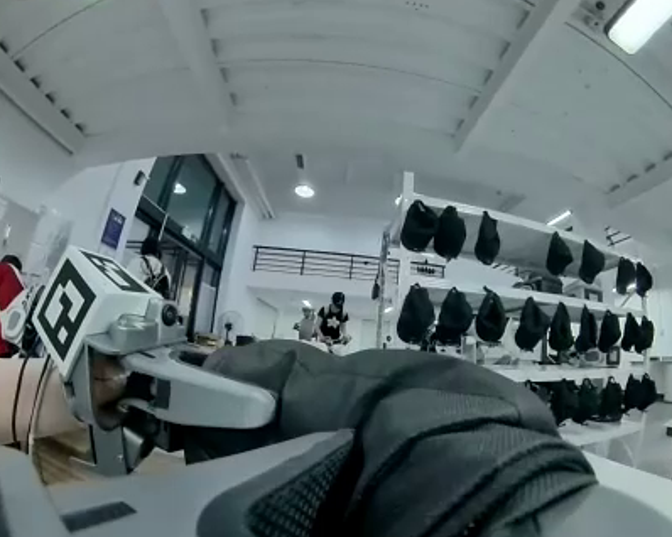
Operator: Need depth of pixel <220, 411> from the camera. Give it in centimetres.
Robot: 13.3 cm
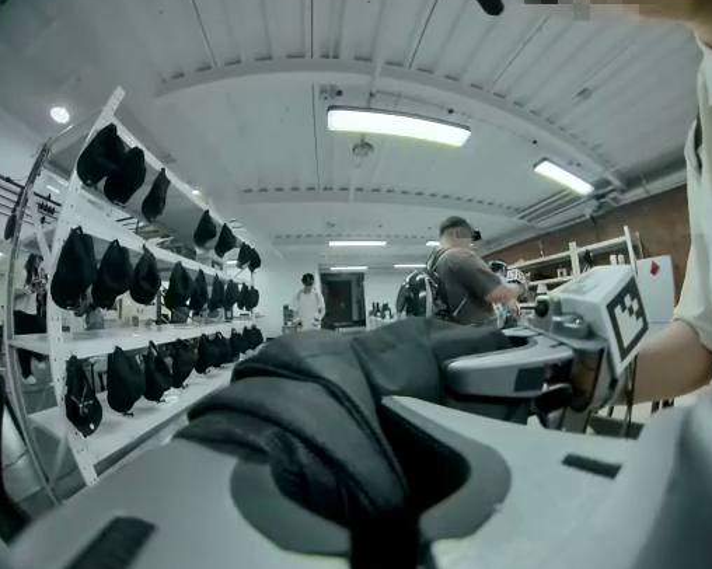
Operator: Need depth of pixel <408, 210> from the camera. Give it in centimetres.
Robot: 375.9 cm
